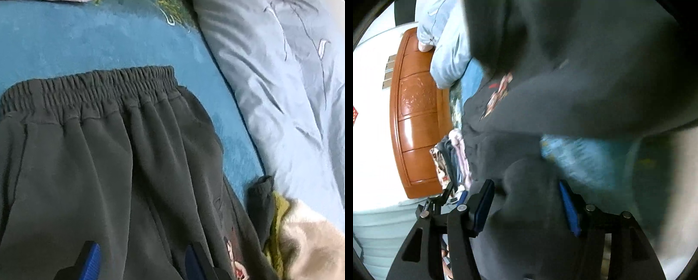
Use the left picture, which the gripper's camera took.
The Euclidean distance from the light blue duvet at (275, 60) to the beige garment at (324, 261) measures 39.6 centimeters.
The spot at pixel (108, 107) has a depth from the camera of 22.4 centimeters.
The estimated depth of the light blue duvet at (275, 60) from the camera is 47.4 centimeters.
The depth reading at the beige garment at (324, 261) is 32.7 centimeters.
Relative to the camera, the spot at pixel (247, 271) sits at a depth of 30.8 centimeters.
